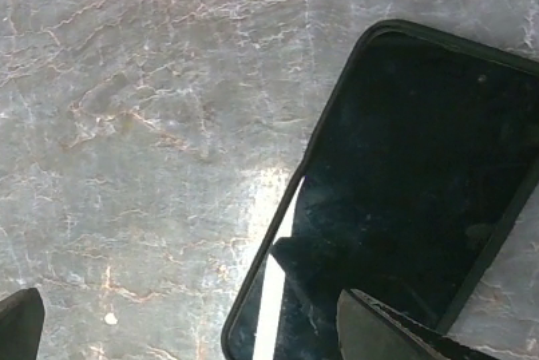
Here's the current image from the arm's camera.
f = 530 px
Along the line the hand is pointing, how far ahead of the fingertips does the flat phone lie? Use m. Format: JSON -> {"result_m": 0.045}
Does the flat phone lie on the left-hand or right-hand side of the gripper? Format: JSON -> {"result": "right"}
